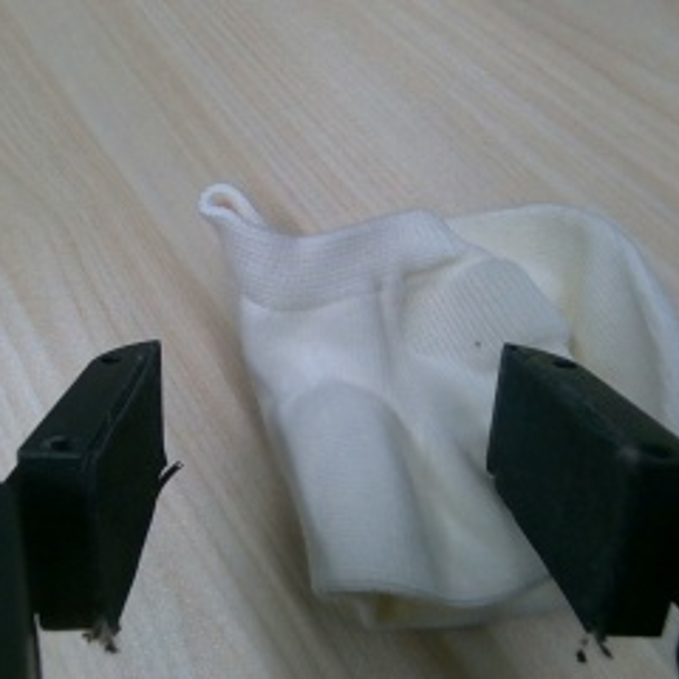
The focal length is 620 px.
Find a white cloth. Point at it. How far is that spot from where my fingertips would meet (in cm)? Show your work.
Where the fingertips would meet: at (316, 375), depth ~ 11.2 cm
White cloth: at (386, 304), depth ~ 12.3 cm
Ahead = object depth - fingertip depth = 12.3 - 11.2 = 1.1 cm
Right of the fingertips ~ 1.5 cm
Down from the fingertips ~ -1.4 cm
Distance = sqrt(ahead**2 + right**2 + down**2) = sqrt(1.1**2 + 1.5**2 + (-1.4)**2) = 2.3 cm
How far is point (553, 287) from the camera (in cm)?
12.9
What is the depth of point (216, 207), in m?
0.120
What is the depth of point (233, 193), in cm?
12.2
